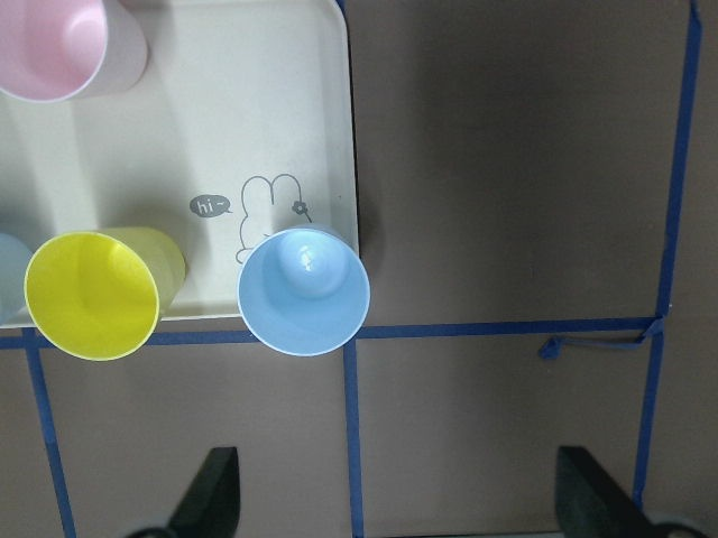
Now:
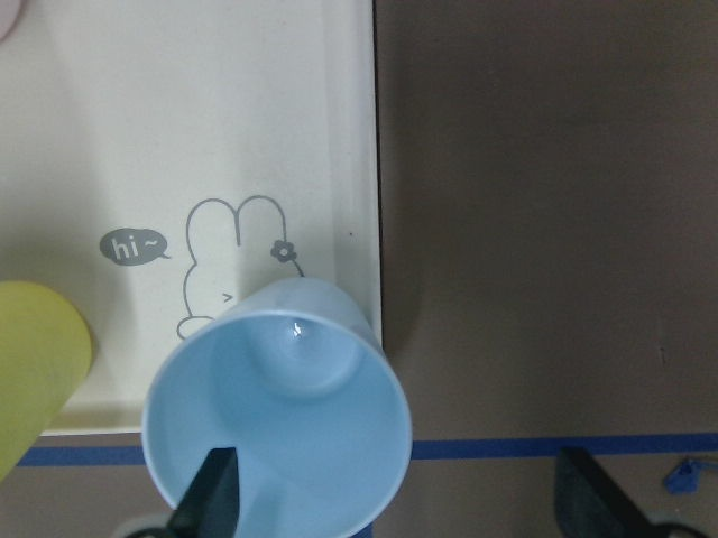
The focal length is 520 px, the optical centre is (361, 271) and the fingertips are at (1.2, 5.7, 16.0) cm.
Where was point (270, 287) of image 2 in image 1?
[292, 227]
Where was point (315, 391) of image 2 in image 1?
[322, 293]
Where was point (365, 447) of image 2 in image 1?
[349, 312]
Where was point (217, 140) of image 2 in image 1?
[259, 141]
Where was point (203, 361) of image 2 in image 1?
[259, 267]
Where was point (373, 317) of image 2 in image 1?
[354, 246]
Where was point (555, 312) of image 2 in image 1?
[466, 245]
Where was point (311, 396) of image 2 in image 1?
[319, 296]
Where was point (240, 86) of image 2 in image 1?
[273, 109]
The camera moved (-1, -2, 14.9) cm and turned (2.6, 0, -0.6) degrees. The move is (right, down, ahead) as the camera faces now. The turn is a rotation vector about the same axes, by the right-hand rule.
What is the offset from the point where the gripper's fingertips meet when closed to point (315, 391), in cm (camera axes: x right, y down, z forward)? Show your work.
Match in image 1: (322, 293)
Lens distortion: small
Without the rotation = (322, 293) rotated by (-2.6, 0, 0.6) degrees = (322, 316)
Disparity in y = 316 - 391 = -75 px
Pixels from centre = 316 - 271 = 45 px
Depth = (focal length × move down - pixels from centre × move ahead) / disparity = (520 × (-2) - 45 × 14.9) / (-75) = (-1040 - 670.5) / (-75) = -1710.5 / (-75) = 22.8 cm
Right of the camera = (x - centre x) × depth / focal length = (315 - 361) × 22.8 / 520 = -2.0 cm
Down from the camera = (y - centre y) × depth / focal length = (391 - 271) × 22.8 / 520 = 5.3 cm
From the fingertips = (right, down, depth) - fingertips = (-2.0, 5.3, 22.8) - (1.2, 5.7, 16.0) = (-3.2, -0.4, 6.8) cm
Would the fingertips close on that exact spot? no
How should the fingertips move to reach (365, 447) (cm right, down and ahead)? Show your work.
Match in image 1: (349, 312)
Lens distortion: small
Without the rotation = (349, 312) rotated by (-2.6, 0, 0.6) degrees = (348, 336)
Disparity in y = 336 - 447 = -111 px
Pixels from centre = 336 - 271 = 65 px
Depth = (focal length × move down - pixels from centre × move ahead) / disparity = (520 × (-2) - 65 × 14.9) / (-111) = (-1040 - 968.5) / (-111) = -2008.5 / (-111) = 18.1 cm
Right of the camera = (x - centre x) × depth / focal length = (365 - 361) × 18.1 / 520 = 0.1 cm
Down from the camera = (y - centre y) × depth / focal length = (447 - 271) × 18.1 / 520 = 6.1 cm
From the fingertips = (right, down, depth) - fingertips = (0.1, 6.1, 18.1) - (1.2, 5.7, 16.0) = (-1.1, 0.4, 2.1) cm
Would the fingertips close on that exact spot? no
